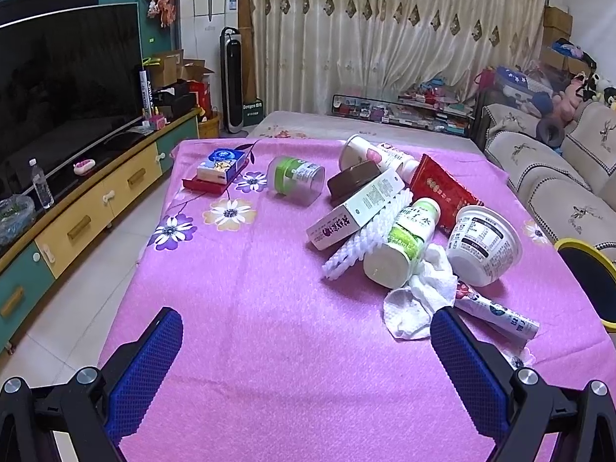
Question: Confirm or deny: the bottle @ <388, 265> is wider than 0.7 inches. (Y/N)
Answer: Y

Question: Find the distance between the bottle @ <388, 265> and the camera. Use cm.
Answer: 28.6 centimeters

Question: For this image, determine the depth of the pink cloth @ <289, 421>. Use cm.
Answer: 19.8 centimeters

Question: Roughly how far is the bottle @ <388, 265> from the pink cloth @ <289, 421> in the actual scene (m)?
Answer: 0.170 meters

